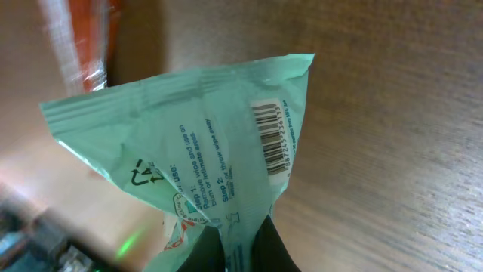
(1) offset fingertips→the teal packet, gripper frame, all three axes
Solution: 0.7 in to the left; 1.5 in up; 0.0 in forward
